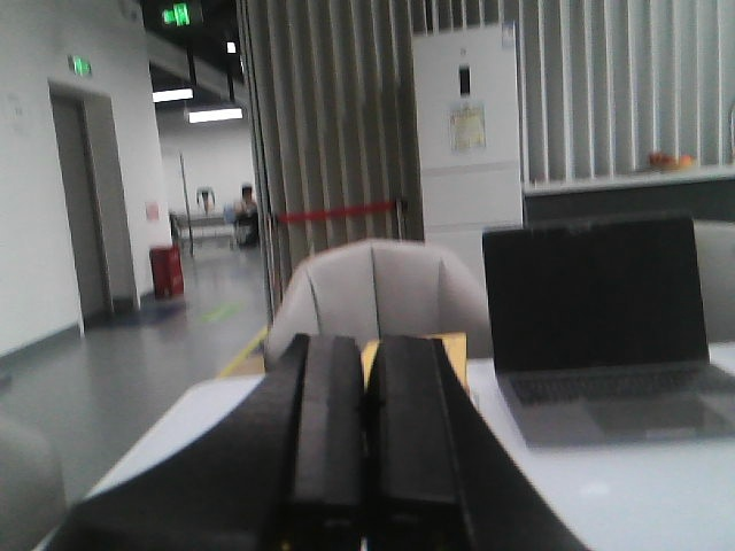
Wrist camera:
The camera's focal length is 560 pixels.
Q: What's the z-distance of pixel (330, 299) from the camera? Answer in cm.
A: Along the camera's viewing axis, pixel (330, 299) is 119.1 centimetres out.
Q: From this vantage point, how far off is pixel (271, 441)? Answer in cm.
A: Pixel (271, 441) sits 8.0 centimetres from the camera.
Q: How far does the camera sit from pixel (453, 462)? Answer in cm.
A: The depth of pixel (453, 462) is 7.8 centimetres.
Q: Can you tell how far pixel (640, 222) is from the camera? Answer in cm.
A: In camera coordinates, pixel (640, 222) has a depth of 81.8 centimetres.
Q: Quick one: depth of pixel (580, 489)? Answer in cm.
A: From the look of it, pixel (580, 489) is 52.4 centimetres from the camera.
